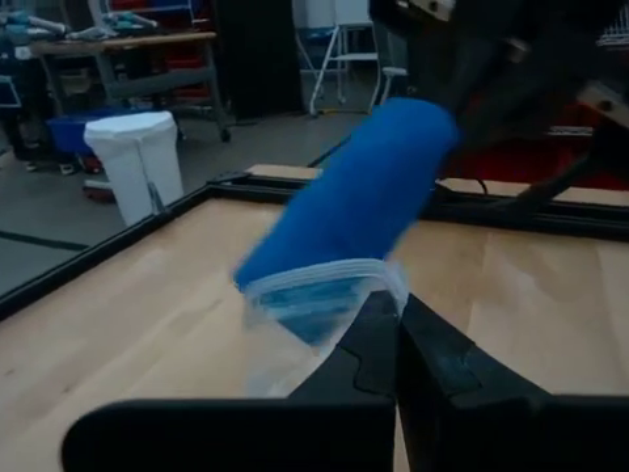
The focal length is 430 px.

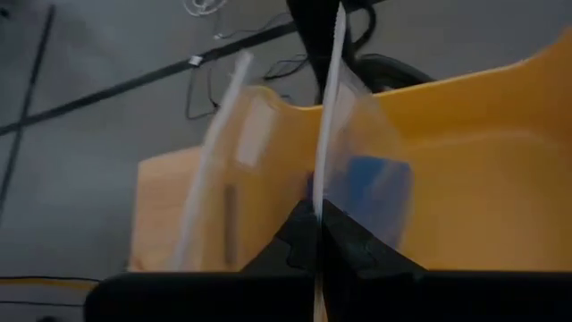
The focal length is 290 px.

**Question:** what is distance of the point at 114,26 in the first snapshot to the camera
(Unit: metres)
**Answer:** 3.52

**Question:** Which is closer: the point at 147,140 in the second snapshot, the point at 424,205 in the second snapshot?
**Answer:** point at 424,205 in the second snapshot

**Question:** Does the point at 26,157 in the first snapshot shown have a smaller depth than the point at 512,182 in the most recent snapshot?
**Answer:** no

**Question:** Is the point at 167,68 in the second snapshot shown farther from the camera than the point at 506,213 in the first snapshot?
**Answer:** yes

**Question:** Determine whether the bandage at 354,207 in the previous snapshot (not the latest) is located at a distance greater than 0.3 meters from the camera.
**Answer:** no

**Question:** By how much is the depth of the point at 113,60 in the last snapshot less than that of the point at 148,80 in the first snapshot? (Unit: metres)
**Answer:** 1.56

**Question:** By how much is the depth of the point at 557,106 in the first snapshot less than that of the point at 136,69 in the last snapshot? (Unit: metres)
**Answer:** 1.53

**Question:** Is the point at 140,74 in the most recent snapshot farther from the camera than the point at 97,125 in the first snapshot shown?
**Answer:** no

